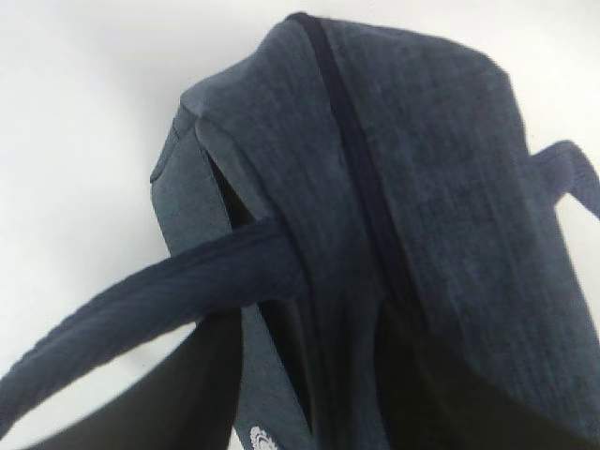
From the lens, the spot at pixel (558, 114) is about thirty-four centimetres away.
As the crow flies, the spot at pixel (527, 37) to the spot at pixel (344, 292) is thirty centimetres.
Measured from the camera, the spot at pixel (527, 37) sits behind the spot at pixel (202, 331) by twenty-three centimetres.
